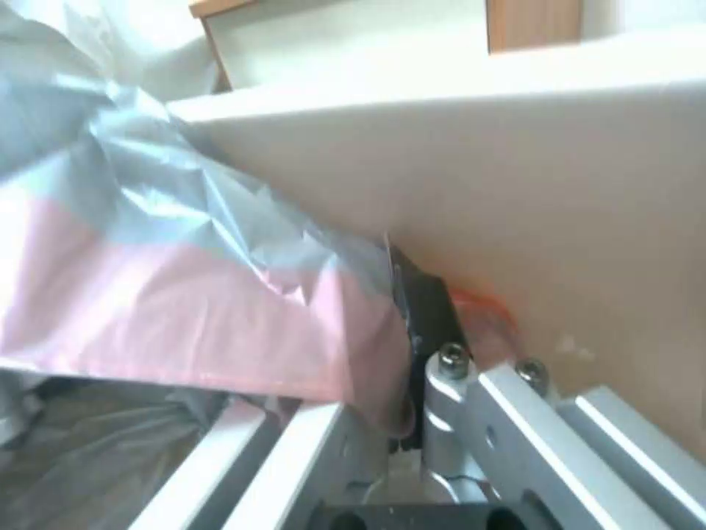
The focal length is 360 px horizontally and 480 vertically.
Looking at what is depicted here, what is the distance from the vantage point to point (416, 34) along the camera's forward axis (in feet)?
1.038

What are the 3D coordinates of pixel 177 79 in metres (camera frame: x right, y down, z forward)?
(-0.266, -0.212, 0.537)

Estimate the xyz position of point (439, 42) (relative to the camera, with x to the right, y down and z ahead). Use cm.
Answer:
(7.5, -14.5, 30.8)

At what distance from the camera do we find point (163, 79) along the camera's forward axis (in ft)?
1.697

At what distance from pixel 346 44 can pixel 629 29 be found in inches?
16.60

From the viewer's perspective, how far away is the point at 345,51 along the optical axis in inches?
14.51

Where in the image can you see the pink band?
(220, 316)

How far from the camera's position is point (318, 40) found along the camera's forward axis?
380 millimetres

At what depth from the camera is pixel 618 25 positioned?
50.3cm

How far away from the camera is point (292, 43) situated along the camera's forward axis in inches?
15.83

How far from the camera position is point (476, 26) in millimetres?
284

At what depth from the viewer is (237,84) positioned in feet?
1.630
